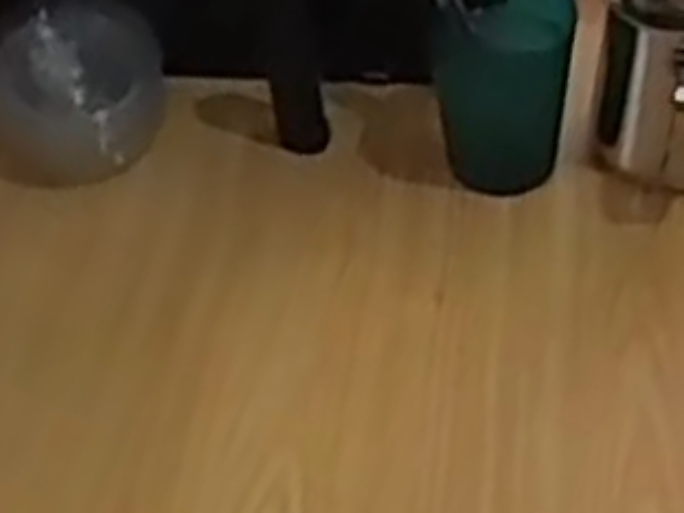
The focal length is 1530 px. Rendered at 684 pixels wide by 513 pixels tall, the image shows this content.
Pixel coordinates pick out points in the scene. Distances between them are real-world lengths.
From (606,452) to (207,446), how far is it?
0.187 m

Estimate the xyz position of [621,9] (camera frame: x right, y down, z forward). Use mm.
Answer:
(135, -119, 731)

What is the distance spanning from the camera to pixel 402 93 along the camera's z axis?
0.869 meters

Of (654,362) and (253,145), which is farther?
(253,145)

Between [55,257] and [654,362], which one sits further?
[55,257]

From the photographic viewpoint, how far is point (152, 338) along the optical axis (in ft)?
2.550

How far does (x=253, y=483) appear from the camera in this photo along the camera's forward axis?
0.715 meters

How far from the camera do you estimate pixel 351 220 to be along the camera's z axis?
817 millimetres

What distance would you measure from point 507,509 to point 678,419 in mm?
93

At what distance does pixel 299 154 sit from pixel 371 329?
0.135m

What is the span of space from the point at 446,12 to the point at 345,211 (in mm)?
122

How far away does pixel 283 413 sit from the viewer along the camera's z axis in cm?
73.8

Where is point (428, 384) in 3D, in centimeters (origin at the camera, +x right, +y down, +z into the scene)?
(4.1, 6.1, 72.9)

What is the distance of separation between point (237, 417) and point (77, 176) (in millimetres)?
199

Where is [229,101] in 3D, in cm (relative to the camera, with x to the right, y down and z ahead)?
(-6.5, -8.9, 88.3)

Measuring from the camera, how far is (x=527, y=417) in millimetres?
711

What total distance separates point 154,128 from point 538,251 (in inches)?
9.30

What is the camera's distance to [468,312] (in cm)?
75.1

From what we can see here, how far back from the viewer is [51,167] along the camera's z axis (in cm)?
86.1

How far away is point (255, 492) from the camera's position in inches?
27.99
